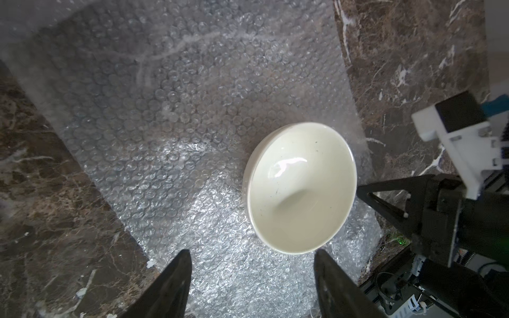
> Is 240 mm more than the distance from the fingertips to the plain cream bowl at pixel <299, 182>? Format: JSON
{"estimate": true}
